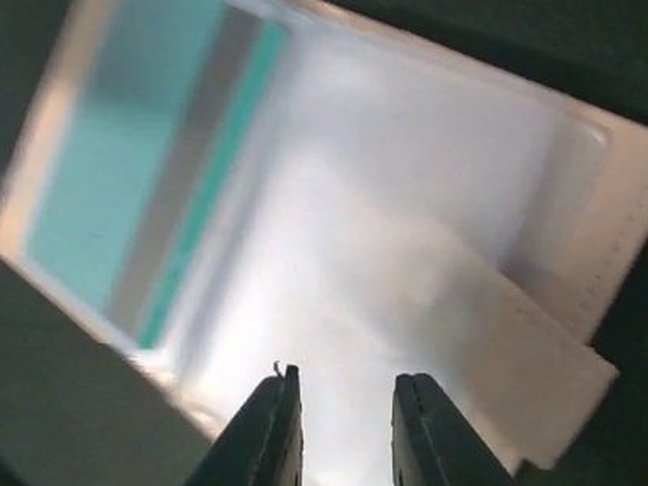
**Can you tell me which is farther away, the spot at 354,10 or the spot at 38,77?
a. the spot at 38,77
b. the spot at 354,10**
a

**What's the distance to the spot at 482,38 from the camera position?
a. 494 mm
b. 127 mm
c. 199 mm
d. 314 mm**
b

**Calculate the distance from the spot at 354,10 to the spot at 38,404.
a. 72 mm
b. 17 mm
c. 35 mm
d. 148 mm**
d

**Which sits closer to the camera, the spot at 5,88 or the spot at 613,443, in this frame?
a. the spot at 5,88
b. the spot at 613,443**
b

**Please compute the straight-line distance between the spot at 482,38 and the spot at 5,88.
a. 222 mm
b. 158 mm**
b

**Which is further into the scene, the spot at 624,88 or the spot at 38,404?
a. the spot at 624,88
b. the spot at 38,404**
b

